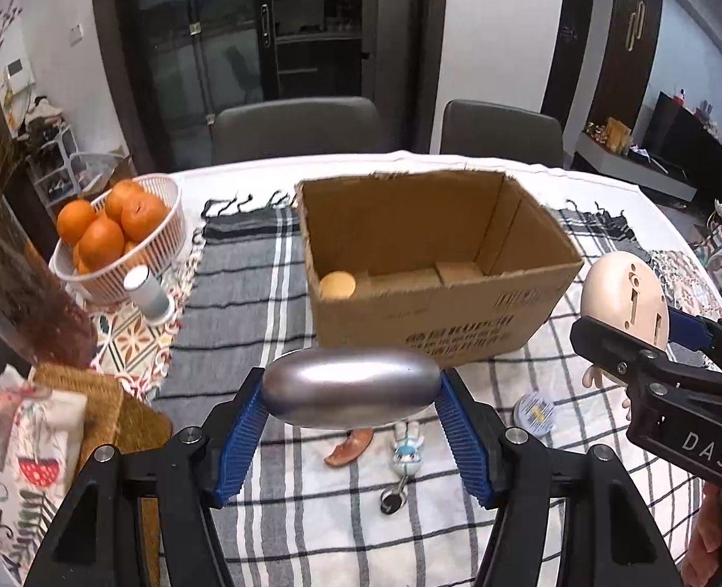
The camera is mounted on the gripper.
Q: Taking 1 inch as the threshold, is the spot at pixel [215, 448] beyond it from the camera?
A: Yep
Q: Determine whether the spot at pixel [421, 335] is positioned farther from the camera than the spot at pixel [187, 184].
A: Nope
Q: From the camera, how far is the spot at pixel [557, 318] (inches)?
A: Around 14.6 inches
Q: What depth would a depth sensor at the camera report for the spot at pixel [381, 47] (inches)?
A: Around 47.6 inches
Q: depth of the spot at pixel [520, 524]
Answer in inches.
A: Around 1.7 inches
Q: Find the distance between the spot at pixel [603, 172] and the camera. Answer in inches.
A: Around 75.6 inches
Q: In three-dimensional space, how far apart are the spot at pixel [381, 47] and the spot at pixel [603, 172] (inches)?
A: Around 80.4 inches
